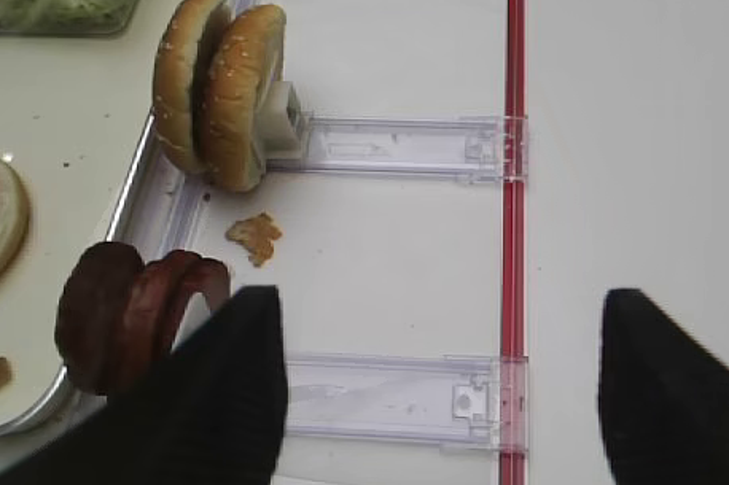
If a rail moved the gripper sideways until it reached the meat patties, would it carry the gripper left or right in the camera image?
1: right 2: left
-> 2
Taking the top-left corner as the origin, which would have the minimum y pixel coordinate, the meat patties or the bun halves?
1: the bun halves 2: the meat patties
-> 1
